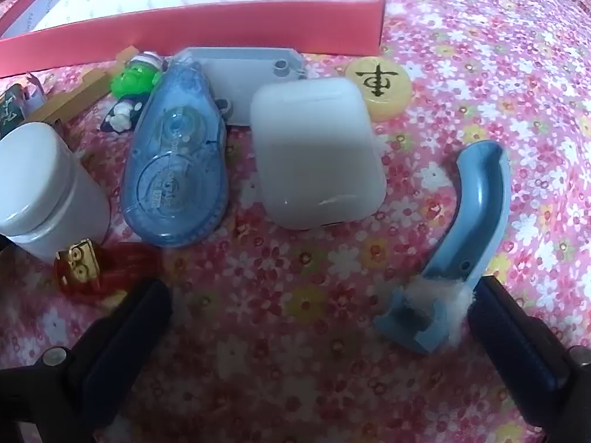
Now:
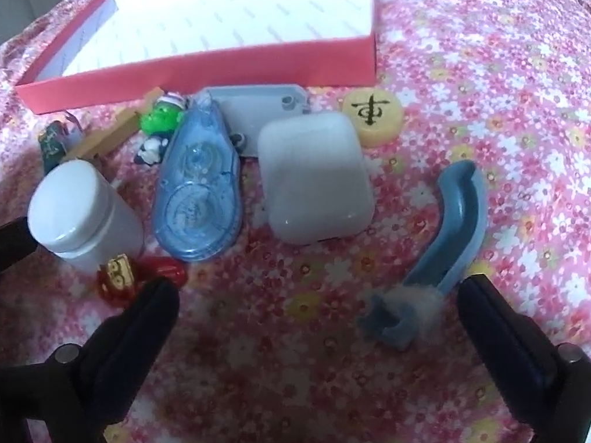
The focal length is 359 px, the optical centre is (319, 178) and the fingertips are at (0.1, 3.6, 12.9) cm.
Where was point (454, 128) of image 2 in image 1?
[463, 107]
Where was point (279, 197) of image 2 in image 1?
[276, 173]
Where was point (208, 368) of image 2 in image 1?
[193, 379]
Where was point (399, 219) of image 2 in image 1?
[411, 202]
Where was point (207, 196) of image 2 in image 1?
[187, 169]
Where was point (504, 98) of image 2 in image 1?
[512, 81]
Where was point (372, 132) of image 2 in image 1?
[381, 105]
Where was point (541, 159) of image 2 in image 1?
[555, 145]
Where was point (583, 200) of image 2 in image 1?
out of view
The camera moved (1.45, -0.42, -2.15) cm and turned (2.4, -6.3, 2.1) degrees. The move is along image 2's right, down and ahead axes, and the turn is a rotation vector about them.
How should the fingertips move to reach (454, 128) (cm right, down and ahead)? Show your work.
Same point in image 1: (463, 107)
Lens distortion: small
Without the rotation = (463, 107) rotated by (-2.4, 6.3, -2.1) degrees = (507, 113)
Parallax in x = 507 − 454 = 53 px
Pixels from centre = 507 − 319 = 188 px
Depth = (focal length × move right − pixels from centre × move ahead) ÷ parallax = (359 × 1.45 − 188 × (-2.15)) ÷ 53 = (520.55 − (-404.2)) ÷ 53 = 924.75 ÷ 53 = 17.4 cm
Right of the camera ≈ 7.0 cm
Down from the camera ≈ -2.6 cm
Offset = (right, down, depth) − fingertips = (7.0, -2.6, 17.4) − (0.1, 3.6, 12.9) = (6.9, -6.2, 4.5) cm
Is that point where the fingertips would close? no
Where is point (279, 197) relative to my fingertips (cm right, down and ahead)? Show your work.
Same point in image 1: (276, 173)
Lens distortion: small
Without the rotation = (276, 173) rotated by (-2.4, 6.3, -2.1) degrees = (316, 189)
Parallax in x = 316 − 279 = 37 px
Pixels from centre = 316 − 319 = -3 px
Depth = (focal length × move right − pixels from centre × move ahead) ÷ parallax = (359 × 1.45 − (-3) × (-2.15)) ÷ 37 = (520.55 − 6.45) ÷ 37 = 514.1 ÷ 37 = 13.9 cm
Right of the camera = (x − centre x) × depth ÷ focal length = (279 − 319) × 13.9 ÷ 359 = -1.5 cm
Down from the camera = (y − centre y) × depth ÷ focal length = (197 − 178) × 13.9 ÷ 359 = 0.7 cm
Offset = (right, down, depth) − fingertips = (-1.5, 0.7, 13.9) − (0.1, 3.6, 12.9) = (-1.6, -2.9, 1.0) cm
Is that point where the fingertips would close? no
